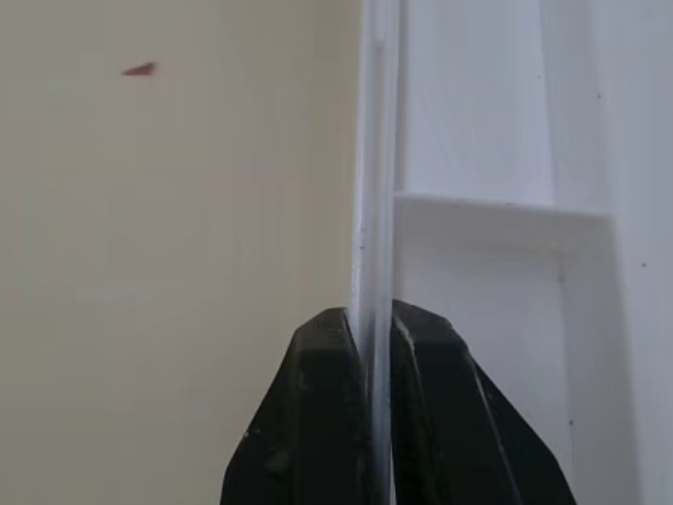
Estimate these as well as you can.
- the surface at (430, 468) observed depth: 0.065m
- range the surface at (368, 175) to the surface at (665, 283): 0.058m
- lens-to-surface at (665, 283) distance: 0.119m
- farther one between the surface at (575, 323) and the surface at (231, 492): the surface at (575, 323)
